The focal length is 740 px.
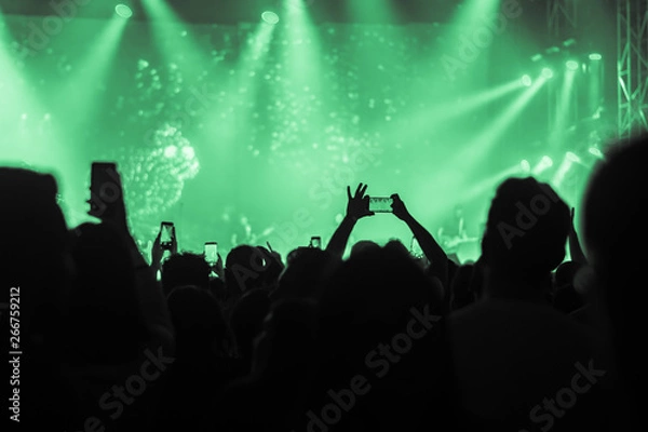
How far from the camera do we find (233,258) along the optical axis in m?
3.95

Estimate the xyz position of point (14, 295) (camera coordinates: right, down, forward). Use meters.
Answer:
(-0.54, 0.14, 1.30)

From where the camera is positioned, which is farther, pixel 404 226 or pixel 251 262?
pixel 404 226

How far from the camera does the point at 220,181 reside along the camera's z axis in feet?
55.2

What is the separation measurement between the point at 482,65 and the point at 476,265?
1429 centimetres

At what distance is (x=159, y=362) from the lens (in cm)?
207

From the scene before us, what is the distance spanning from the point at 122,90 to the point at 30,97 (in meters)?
1.96

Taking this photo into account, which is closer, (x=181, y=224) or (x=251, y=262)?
(x=251, y=262)

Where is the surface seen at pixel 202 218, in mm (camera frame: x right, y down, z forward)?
(-2729, 61, 16594)

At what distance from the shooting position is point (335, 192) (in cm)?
1658

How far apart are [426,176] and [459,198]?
923mm

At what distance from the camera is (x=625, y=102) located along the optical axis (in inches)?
452

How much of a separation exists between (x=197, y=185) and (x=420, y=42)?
234 inches

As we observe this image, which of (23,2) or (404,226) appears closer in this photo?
(23,2)

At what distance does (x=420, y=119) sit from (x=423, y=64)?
48.0 inches

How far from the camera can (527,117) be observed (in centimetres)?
1509

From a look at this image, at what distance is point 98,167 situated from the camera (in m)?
3.00

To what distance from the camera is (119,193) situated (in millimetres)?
2811

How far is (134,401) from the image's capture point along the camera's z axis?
1969 mm

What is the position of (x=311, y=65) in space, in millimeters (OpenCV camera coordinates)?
(-275, -3336, 16359)

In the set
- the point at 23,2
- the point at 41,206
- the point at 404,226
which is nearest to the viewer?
the point at 41,206

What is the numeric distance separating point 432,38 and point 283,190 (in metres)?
4.80

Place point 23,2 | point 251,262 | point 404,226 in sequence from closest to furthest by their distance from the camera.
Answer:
point 251,262
point 23,2
point 404,226
